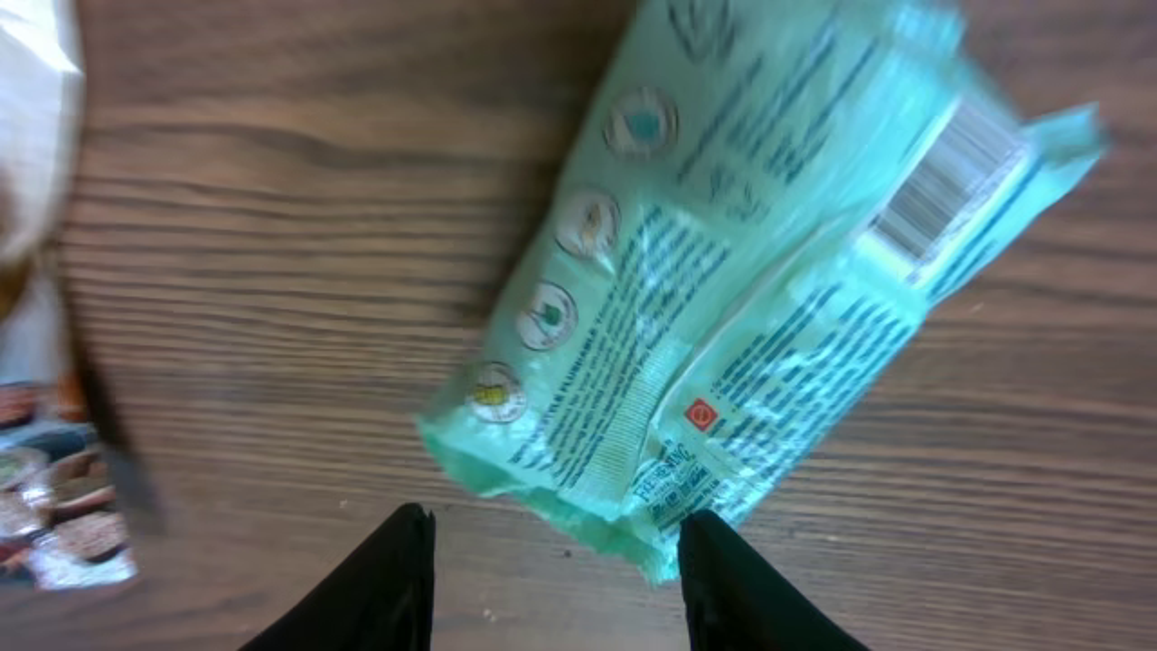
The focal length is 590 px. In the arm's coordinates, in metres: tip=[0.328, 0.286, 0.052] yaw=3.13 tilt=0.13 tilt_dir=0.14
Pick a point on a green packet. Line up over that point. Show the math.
Green packet: pixel (808, 170)
Where the gripper would land: (603, 365)
Gap right in the picture ~ 0.033 m
Gap up in the picture ~ 0.054 m
Picture right, in the arm's axes = (cos(yaw), sin(yaw)) = (cos(3.13), sin(3.13)) = (-1.000, 0.012)
Picture up, in the arm's axes = (-sin(yaw), cos(yaw)) = (-0.012, -1.000)
Move = gap right * picture right + gap up * picture up = 0.033 * (-1.000, 0.012) + 0.054 * (-0.012, -1.000) = (-0.034, -0.054) m
Target = tip + move = (0.328, 0.286) + (-0.034, -0.054) = (0.294, 0.232) m
Distance to move = sqrt((-0.034)**2 + (-0.054)**2) = 0.064 m
Lined up before the move (within 0.02 m)? 0.064 >= 0.02, so no
